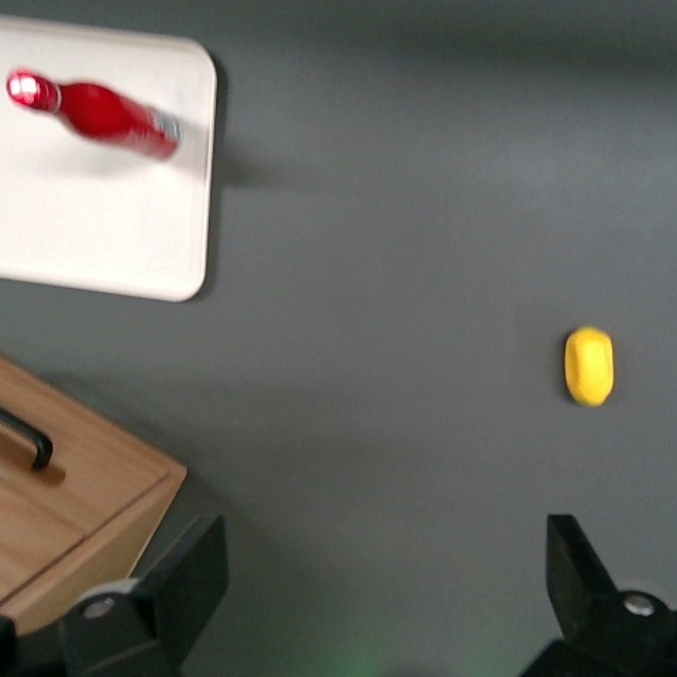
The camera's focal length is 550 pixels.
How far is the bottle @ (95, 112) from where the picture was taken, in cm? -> 44.7 centimeters or so.
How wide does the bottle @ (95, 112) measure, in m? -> About 0.045 meters.
